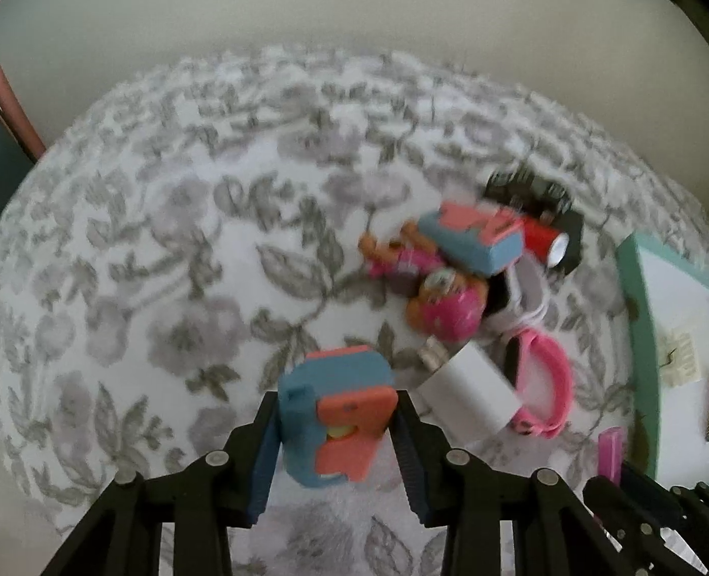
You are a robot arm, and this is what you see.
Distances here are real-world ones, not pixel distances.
What is the distance between the point at <369, 573> and the point at <70, 368>, measured point to point? Roughly is fine. Reply in plain English.
=> Taking depth into account, the point at <369, 573> and the point at <70, 368> are 261 mm apart.
How far away does the point at <412, 102> sit from the point where this was shot? Roughly is fine. Reply in plain English.
=> Relative to the camera, the point at <412, 102> sits at a depth of 301 mm.
What's the depth to the point at <521, 277>? Roughly is fine. Reply in plain English.
=> In this image, the depth of the point at <521, 277> is roughly 203 mm.
